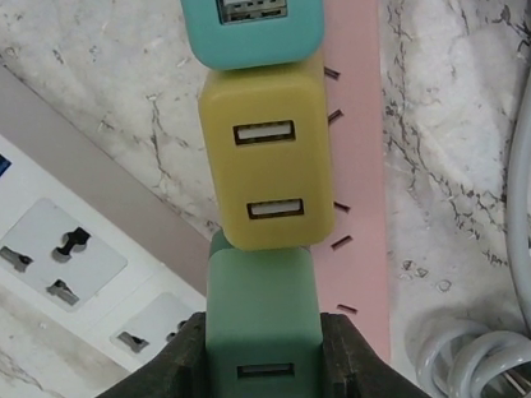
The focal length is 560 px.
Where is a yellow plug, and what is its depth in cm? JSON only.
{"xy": [261, 102], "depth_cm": 10.9}
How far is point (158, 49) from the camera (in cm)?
17.4
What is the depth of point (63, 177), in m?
0.169
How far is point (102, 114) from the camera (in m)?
0.186
